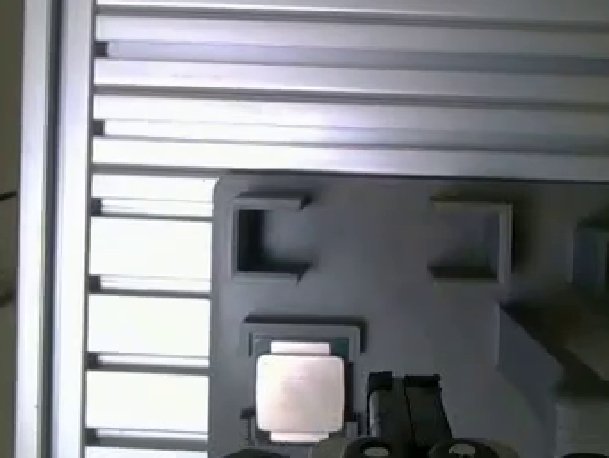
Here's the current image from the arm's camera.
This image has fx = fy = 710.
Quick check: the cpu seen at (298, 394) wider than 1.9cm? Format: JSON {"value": true}
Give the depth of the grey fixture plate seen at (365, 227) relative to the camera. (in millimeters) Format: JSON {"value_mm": 349}
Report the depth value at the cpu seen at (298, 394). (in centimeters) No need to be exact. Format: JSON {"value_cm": 34}
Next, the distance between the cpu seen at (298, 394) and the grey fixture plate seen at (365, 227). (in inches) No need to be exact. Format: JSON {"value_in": 3}
